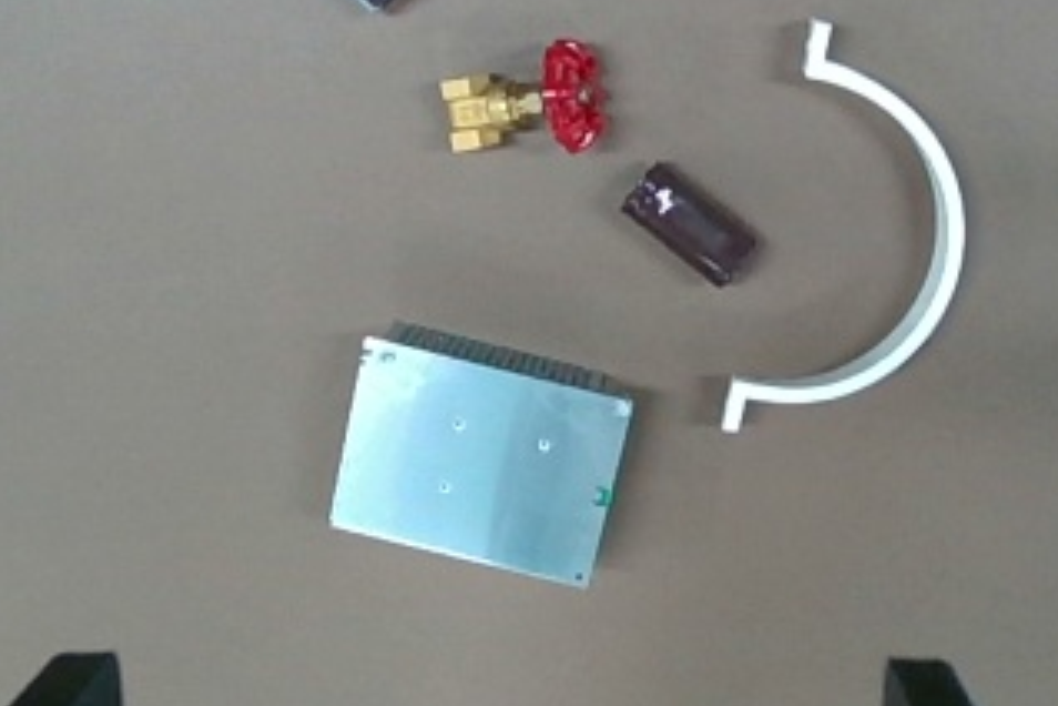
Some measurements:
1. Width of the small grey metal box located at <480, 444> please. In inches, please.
5.0 in.
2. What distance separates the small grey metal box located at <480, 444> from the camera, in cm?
61.3 cm.
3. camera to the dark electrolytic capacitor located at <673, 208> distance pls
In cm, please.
59.9 cm.
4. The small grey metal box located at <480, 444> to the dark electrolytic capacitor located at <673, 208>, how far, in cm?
14.4 cm.
